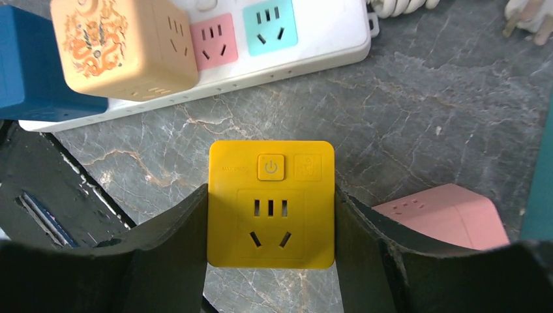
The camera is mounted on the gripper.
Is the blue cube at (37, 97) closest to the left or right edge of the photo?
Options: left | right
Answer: left
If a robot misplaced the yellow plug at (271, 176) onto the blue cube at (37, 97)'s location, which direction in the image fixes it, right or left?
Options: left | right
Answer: right
